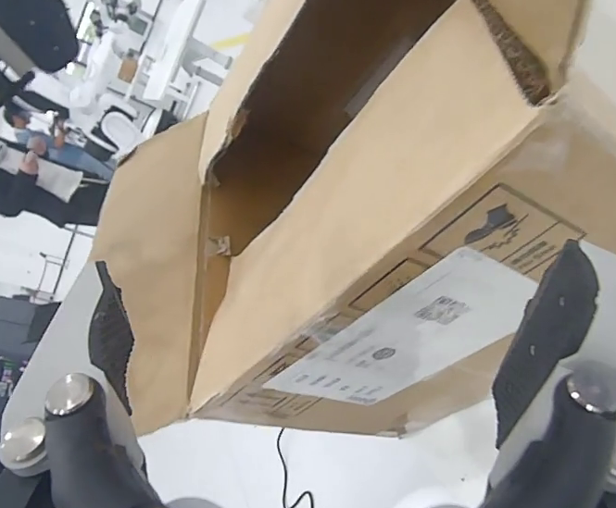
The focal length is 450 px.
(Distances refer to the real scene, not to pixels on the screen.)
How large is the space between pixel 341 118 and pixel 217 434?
186.5 cm

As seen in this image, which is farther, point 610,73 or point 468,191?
point 610,73

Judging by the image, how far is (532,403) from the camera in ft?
0.24

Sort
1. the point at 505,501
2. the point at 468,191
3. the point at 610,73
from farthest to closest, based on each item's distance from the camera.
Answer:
the point at 610,73, the point at 468,191, the point at 505,501

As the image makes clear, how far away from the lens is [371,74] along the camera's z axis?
33.5 cm

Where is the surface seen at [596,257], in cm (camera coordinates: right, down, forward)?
(5.7, 0.1, 8.6)

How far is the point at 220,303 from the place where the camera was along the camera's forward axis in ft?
0.94

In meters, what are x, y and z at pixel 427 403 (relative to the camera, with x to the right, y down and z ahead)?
(0.071, 0.092, 0.268)

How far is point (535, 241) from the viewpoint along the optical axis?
0.15 meters

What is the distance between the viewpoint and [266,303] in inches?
8.90

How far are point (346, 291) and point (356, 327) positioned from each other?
0.03 meters

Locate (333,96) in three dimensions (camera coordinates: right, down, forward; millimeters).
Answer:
(17, -124, 348)

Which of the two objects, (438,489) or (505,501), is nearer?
(505,501)

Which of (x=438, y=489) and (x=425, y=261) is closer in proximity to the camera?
(x=425, y=261)

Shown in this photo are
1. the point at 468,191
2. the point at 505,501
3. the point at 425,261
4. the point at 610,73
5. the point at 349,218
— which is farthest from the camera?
the point at 610,73

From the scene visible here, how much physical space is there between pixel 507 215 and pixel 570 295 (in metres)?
0.06

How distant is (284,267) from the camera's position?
0.22m

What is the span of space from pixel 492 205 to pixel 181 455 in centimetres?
238.2

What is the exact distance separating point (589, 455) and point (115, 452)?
0.07 metres

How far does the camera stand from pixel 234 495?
5.455 ft

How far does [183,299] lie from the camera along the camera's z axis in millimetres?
292

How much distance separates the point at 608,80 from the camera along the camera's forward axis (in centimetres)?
24.8

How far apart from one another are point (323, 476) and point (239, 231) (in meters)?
1.17
